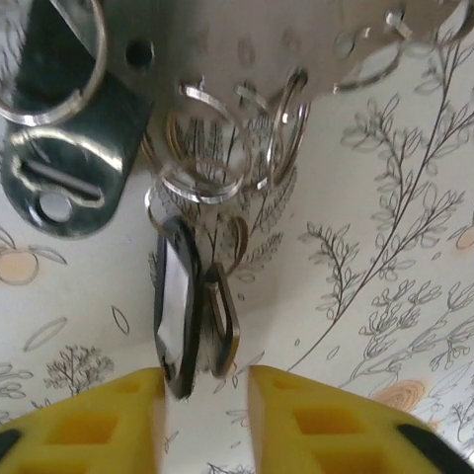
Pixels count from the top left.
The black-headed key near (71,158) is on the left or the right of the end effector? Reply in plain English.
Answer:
Measured against the claw, the black-headed key near (71,158) lies left.
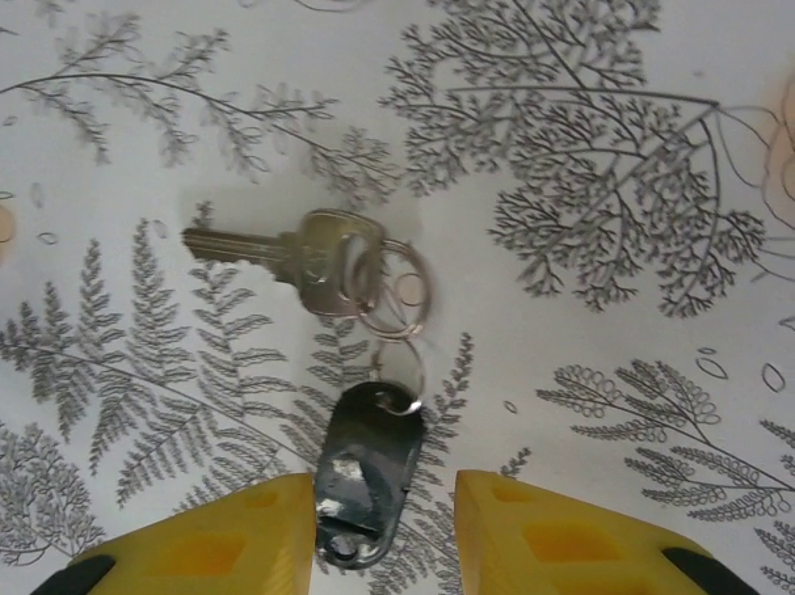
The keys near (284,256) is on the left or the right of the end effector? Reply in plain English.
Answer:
Measured against the claw, the keys near (284,256) lies left.
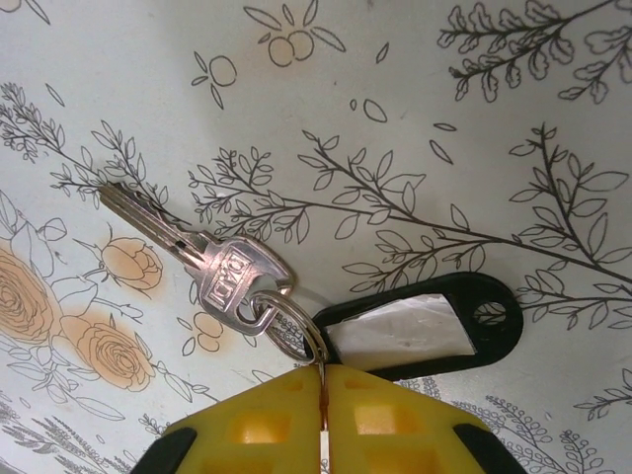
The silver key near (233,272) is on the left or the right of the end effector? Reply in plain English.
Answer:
Measured against the claw, the silver key near (233,272) lies left.
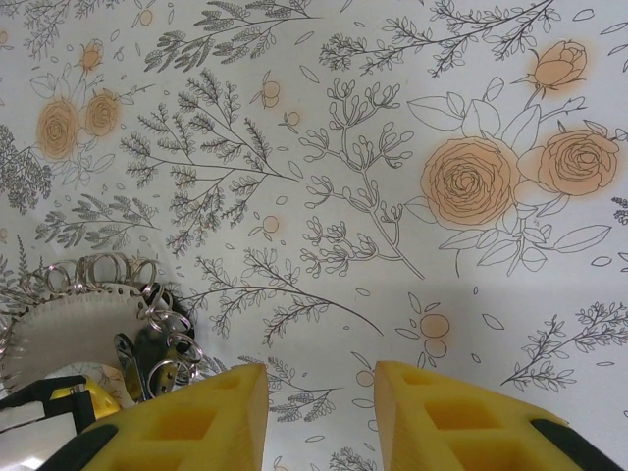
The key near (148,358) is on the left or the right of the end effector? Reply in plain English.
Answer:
Measured against the claw, the key near (148,358) lies left.
